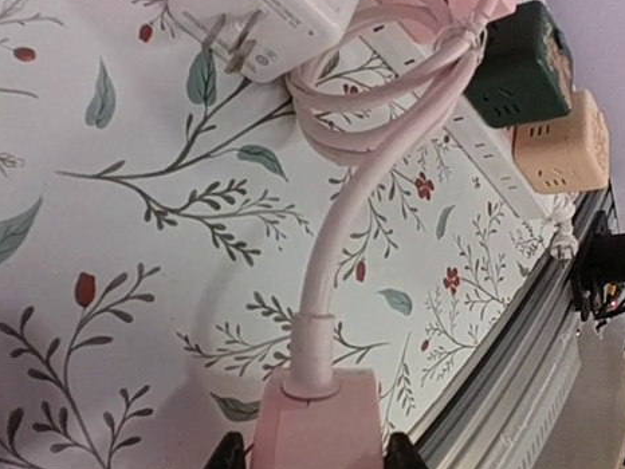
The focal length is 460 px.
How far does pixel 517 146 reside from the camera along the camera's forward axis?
0.975 feet

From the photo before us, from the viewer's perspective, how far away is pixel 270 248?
192 millimetres

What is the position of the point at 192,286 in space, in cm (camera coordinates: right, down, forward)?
(-4.5, 1.9, 16.7)

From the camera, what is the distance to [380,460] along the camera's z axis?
3.42 inches

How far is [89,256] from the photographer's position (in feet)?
0.465

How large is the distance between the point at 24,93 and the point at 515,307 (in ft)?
1.180

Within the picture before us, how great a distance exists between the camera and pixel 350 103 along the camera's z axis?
0.174 metres

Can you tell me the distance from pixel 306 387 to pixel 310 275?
27mm

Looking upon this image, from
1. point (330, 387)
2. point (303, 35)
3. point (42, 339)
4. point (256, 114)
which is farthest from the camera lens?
point (256, 114)

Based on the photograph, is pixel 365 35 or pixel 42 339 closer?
pixel 42 339

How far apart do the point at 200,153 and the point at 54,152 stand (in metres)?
0.058

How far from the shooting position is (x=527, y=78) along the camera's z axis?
22.9 centimetres

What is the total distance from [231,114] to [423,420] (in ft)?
0.664

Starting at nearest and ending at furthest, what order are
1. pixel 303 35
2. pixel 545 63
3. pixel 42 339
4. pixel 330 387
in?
pixel 330 387
pixel 42 339
pixel 303 35
pixel 545 63

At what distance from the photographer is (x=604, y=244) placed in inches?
19.05

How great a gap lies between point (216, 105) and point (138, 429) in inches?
5.12

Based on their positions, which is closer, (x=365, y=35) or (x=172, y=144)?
(x=172, y=144)

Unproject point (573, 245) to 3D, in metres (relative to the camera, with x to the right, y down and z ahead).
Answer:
(0.292, 0.014, 0.456)

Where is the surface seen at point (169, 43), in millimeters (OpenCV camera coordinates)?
(-58, -77, 167)

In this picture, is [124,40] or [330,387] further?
[124,40]

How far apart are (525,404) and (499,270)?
0.127 m

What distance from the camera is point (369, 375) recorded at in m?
0.105

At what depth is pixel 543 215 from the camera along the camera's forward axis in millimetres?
364
